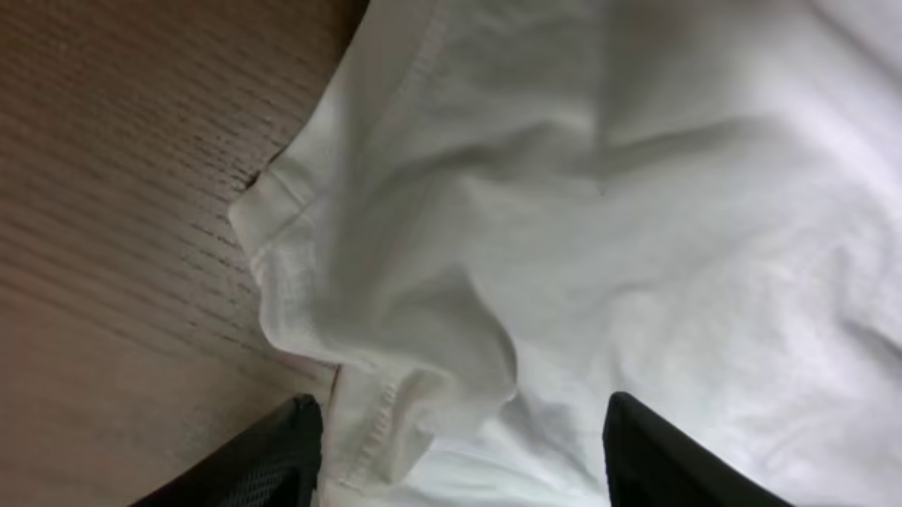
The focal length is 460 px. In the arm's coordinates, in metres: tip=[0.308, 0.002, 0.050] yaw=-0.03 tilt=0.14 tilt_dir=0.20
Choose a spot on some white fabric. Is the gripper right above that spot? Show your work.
White fabric: at (571, 216)
Spot straight below the gripper: (426, 280)
Error right in the picture ≈ 0.047 m
Error up in the picture ≈ 0.021 m
Picture right, in the arm's axes = (cos(yaw), sin(yaw)) = (cos(-0.03), sin(-0.03)) = (1.000, -0.030)
Picture up, in the arm's axes = (-sin(yaw), cos(yaw)) = (0.030, 1.000)
Move = error right * picture right + error up * picture up = 0.047 * (1.000, -0.030) + 0.021 * (0.030, 1.000) = (0.048, 0.020) m
Goal = tip + move = (0.308, 0.002) + (0.048, 0.020) = (0.356, 0.022) m
Length of the move = sqrt(0.048^2 + 0.020^2) = 0.052 m
Lined up (within 0.02 m)? 0.052 >= 0.02, so no
